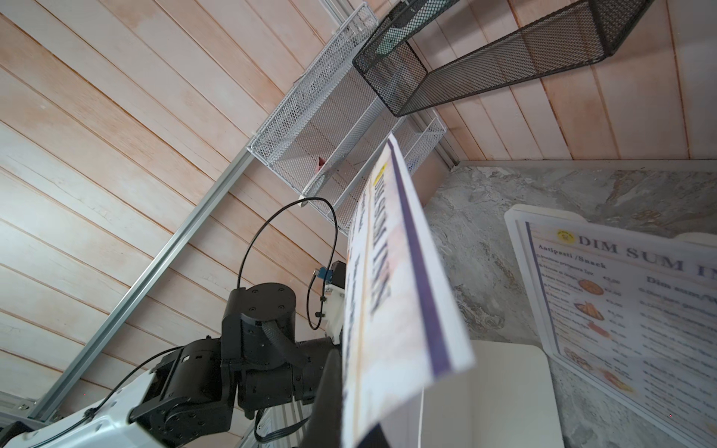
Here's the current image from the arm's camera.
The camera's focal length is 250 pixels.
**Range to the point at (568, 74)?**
In camera coordinates, the point at (568, 74) has a depth of 38.7 centimeters.

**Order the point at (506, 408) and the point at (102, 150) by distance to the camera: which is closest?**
The nearer to the camera, of the point at (506, 408) and the point at (102, 150), is the point at (506, 408).

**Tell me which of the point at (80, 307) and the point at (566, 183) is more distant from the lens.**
Of the point at (80, 307) and the point at (566, 183), the one farther from the camera is the point at (80, 307).

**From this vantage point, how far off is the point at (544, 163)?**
Looking through the camera, the point at (544, 163) is about 49.2 centimeters away.

